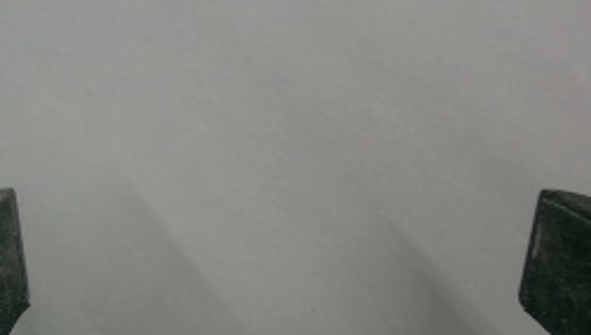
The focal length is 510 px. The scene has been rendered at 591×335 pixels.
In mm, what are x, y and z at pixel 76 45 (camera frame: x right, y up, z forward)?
(-62, 35, 139)

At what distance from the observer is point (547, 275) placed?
0.089 meters

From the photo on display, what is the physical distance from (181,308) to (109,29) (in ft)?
0.272

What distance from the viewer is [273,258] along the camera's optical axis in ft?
0.388

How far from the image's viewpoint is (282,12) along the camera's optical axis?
0.151m

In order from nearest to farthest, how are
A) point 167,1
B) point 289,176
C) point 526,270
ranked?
point 526,270 < point 289,176 < point 167,1

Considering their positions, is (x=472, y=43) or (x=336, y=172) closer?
(x=336, y=172)

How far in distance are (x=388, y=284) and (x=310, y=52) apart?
0.067m

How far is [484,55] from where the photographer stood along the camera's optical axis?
0.152m

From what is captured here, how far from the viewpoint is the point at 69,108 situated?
0.129 m

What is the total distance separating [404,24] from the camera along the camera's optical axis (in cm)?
15.4

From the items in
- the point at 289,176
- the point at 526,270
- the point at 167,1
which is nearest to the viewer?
the point at 526,270

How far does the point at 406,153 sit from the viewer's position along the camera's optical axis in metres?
0.135

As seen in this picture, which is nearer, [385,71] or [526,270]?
[526,270]

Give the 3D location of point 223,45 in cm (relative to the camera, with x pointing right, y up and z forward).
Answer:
(-2.1, 3.5, 14.4)

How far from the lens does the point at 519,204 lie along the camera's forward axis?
13.2cm

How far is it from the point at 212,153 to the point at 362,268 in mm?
46

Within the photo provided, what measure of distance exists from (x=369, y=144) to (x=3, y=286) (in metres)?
0.091

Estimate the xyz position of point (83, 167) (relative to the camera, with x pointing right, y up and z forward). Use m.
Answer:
(-0.053, 0.000, 0.122)

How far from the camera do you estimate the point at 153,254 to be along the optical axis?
11.5 cm

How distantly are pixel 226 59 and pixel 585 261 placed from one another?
0.097 m

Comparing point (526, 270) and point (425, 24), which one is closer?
point (526, 270)

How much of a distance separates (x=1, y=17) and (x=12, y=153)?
4.7 centimetres
